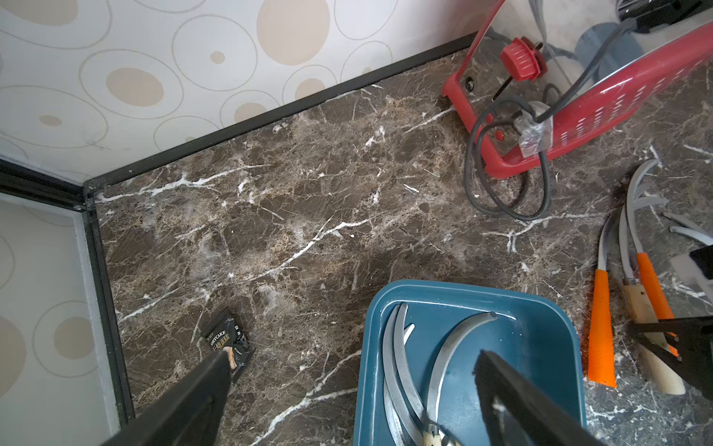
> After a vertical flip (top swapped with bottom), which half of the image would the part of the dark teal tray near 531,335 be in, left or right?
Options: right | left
right
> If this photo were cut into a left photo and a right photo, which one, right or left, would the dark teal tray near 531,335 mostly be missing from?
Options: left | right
left
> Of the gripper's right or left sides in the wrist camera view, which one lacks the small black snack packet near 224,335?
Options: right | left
right
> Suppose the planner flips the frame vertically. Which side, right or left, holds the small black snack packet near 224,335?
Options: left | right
left
